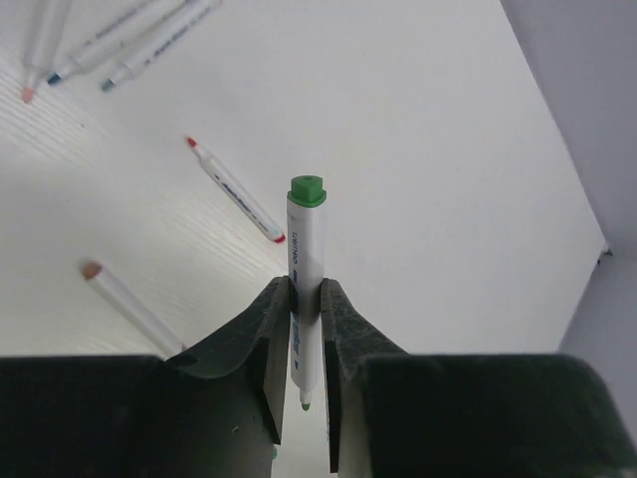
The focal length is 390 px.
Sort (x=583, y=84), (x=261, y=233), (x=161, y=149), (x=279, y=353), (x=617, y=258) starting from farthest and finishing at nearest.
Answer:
(x=617, y=258)
(x=583, y=84)
(x=261, y=233)
(x=161, y=149)
(x=279, y=353)

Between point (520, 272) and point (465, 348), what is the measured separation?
15.4 cm

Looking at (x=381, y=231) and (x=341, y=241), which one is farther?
(x=381, y=231)

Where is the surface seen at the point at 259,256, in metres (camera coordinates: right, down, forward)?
(-0.053, 0.010, 0.335)

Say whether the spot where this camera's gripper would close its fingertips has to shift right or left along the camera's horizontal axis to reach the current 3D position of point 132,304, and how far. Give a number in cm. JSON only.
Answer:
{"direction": "left", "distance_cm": 13.0}

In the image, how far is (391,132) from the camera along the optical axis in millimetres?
398

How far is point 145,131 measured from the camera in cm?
26.9

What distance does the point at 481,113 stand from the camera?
1.560 ft

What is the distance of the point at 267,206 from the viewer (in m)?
0.332

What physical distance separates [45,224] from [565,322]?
2.636ft

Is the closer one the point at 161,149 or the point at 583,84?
the point at 161,149

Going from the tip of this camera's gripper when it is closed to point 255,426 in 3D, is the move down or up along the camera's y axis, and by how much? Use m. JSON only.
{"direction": "down", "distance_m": 0.018}

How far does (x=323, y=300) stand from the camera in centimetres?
11.8

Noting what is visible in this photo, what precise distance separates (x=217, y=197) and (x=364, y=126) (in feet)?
0.532

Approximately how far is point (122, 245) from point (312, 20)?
9.35 inches

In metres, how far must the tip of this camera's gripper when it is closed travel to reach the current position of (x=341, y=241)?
0.236

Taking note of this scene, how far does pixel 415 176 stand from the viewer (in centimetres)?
42.8

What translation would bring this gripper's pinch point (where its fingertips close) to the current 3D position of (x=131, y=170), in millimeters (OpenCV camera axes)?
(-125, -67, 118)

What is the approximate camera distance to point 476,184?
49.3cm

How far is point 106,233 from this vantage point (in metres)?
0.265

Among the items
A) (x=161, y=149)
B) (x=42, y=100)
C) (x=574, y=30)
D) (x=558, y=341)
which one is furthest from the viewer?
(x=558, y=341)

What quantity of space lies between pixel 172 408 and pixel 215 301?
286 millimetres

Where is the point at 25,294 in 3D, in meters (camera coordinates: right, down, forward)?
(-0.187, 0.031, 0.244)

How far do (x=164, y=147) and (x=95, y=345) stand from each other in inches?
5.81

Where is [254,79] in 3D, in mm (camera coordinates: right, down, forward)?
(-53, -131, 307)

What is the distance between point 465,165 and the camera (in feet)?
1.555

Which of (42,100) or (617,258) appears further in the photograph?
(617,258)
